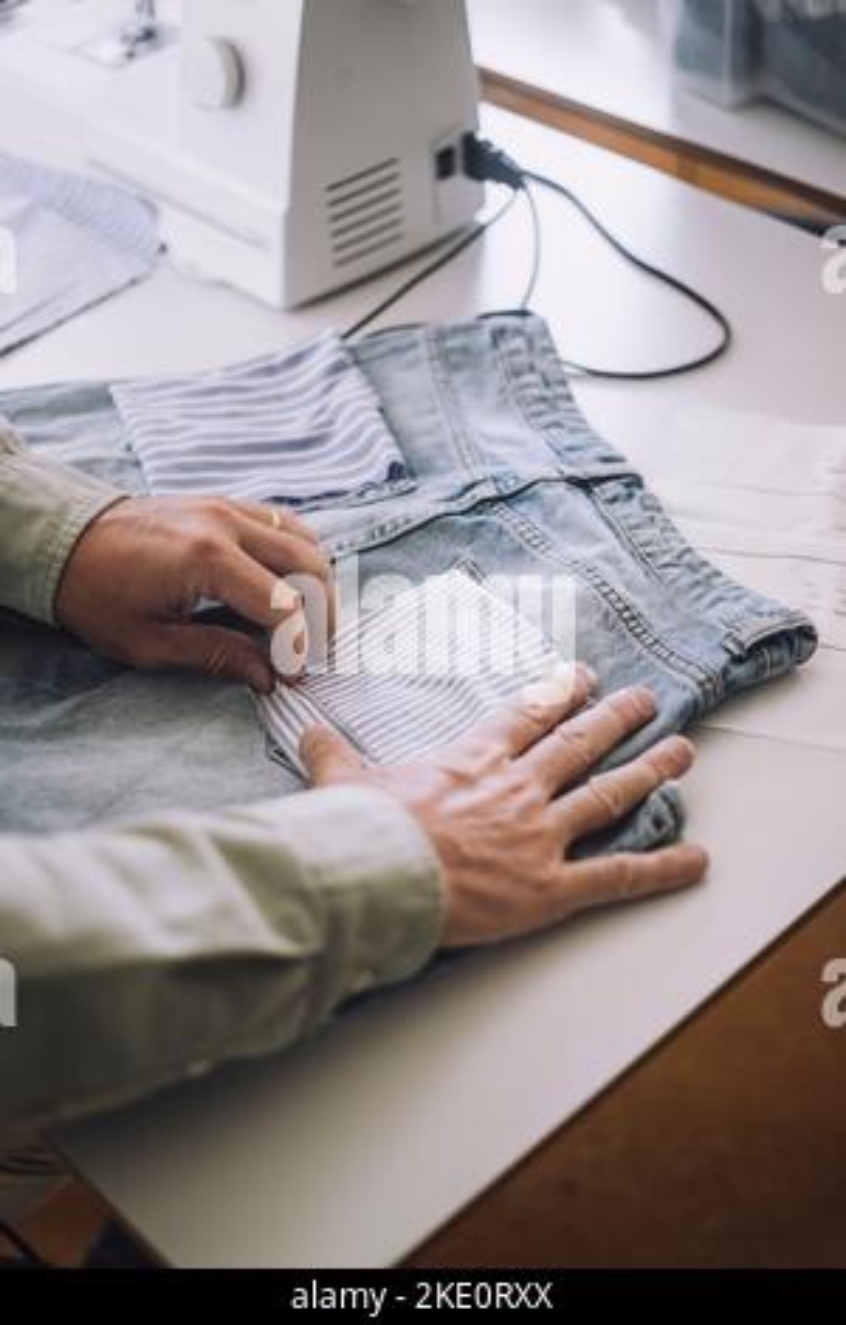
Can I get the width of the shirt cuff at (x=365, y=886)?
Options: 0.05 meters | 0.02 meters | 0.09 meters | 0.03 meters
0.09 meters
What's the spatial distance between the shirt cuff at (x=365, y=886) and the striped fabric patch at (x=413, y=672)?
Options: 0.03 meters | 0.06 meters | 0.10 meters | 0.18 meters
0.18 meters
